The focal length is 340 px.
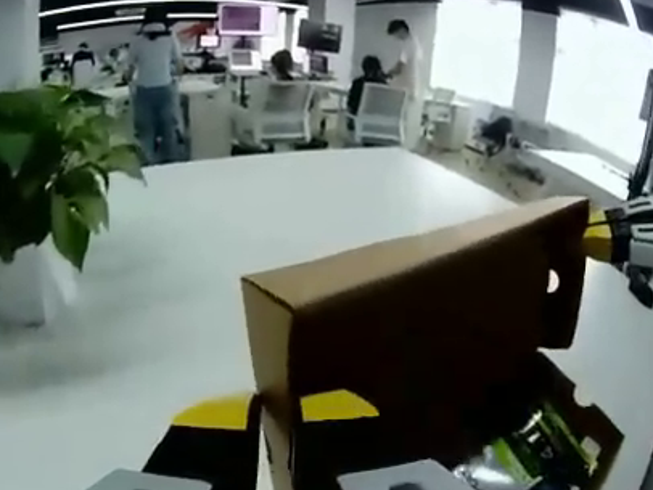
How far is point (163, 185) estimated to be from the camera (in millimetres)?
739

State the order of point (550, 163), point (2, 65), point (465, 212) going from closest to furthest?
point (465, 212) < point (550, 163) < point (2, 65)

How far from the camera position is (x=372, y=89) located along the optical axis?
295.2 centimetres

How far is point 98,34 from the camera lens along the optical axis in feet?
13.970

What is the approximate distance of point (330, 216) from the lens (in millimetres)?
693

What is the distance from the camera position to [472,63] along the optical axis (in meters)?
4.702

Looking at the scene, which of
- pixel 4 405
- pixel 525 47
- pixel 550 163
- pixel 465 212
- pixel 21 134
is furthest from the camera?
pixel 525 47

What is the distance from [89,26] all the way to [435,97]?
602.4 centimetres

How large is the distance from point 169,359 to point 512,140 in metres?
4.903

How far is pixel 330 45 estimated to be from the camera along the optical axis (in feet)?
11.652

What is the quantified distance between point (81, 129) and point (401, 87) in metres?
3.418

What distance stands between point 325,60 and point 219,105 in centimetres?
168.0

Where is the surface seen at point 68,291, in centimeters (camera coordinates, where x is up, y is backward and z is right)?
(-6.7, -36.4, -34.7)

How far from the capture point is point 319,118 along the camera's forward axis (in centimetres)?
428.4

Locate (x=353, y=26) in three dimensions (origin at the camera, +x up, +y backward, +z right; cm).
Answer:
(441.9, -594.7, 72.9)

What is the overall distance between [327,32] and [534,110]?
3241 millimetres

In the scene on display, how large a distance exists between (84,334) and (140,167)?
0.781 ft

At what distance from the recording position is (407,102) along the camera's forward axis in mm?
3168

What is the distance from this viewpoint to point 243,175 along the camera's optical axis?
835mm

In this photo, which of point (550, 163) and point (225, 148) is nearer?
point (550, 163)

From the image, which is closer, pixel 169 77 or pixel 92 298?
pixel 92 298

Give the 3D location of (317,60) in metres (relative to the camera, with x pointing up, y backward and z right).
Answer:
(2.219, -3.699, -0.030)

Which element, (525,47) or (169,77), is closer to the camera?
(169,77)
